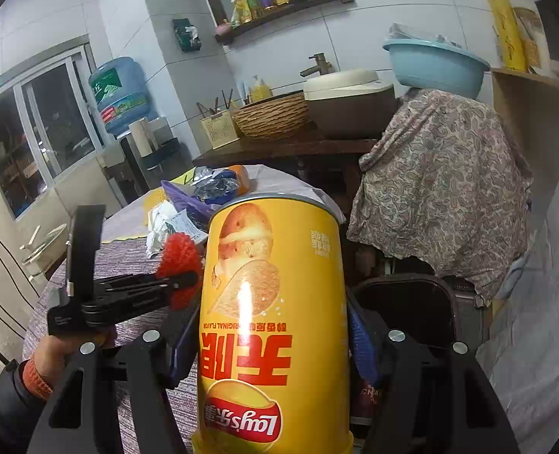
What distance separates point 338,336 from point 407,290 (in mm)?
397

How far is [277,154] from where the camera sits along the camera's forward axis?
2.445 feet

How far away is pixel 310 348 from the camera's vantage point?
0.224 ft

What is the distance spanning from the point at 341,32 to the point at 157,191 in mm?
968

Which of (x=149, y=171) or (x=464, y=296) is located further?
(x=149, y=171)

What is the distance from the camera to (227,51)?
1013 mm

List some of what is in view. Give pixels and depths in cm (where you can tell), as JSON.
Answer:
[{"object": "window", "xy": [32, 134]}, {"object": "water jug", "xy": [120, 93]}, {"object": "dark bin", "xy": [406, 299], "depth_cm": 40.6}]

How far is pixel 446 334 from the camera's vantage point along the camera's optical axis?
11.91 inches

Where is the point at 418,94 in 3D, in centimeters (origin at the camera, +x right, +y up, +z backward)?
(38.6, 36.6, -48.7)

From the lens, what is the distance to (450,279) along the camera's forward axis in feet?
2.286

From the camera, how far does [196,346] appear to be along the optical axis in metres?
0.081

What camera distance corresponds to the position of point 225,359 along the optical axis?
6.6 centimetres

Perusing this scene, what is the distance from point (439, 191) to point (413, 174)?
9.2cm

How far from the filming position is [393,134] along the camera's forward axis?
1.697 ft

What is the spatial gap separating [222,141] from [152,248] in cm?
77.9

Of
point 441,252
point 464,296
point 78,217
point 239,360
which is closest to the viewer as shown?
point 239,360

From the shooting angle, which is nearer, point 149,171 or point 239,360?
point 239,360

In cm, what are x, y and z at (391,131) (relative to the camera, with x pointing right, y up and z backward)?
(28.9, 24.5, -52.0)
